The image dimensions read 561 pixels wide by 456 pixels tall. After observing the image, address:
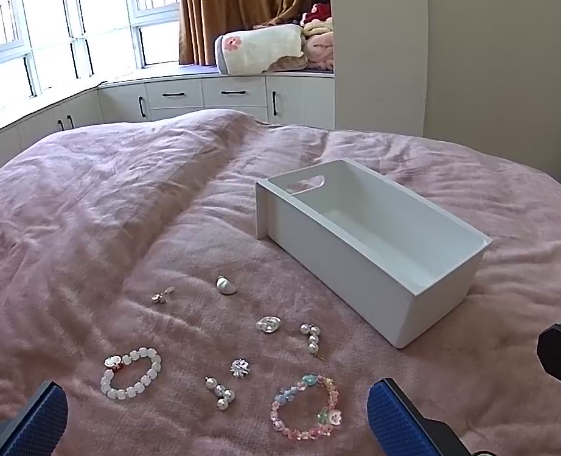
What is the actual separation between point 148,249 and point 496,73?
5.026 ft

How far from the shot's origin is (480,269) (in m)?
0.524

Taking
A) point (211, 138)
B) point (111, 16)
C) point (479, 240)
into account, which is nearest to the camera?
point (479, 240)

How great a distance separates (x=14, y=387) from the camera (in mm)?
308

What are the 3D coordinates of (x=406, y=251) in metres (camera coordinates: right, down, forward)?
(0.200, 0.031, 0.566)

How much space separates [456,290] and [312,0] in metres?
2.038

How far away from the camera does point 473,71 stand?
1.319 metres

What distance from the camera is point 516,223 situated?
640mm

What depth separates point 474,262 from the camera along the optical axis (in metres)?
0.428

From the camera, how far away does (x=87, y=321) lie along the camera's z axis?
406 millimetres

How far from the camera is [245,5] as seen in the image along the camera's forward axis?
2107 mm

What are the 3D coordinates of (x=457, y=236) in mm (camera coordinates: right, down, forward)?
(246, 4, 477)

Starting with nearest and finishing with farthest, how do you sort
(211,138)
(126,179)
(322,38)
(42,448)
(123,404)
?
(42,448), (123,404), (126,179), (211,138), (322,38)

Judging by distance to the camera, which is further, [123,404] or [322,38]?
[322,38]

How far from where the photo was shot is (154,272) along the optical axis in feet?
1.616

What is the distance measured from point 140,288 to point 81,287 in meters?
0.082

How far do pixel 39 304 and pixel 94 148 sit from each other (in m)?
0.721

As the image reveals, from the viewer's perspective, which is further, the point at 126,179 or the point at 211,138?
the point at 211,138

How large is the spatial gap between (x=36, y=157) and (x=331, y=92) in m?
1.357

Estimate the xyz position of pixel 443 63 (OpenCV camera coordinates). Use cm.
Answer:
(68.9, -68.5, 132.9)

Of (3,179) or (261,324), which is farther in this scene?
(3,179)

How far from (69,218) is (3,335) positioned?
33.5 centimetres

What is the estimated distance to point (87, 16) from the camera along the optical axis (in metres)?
2.408
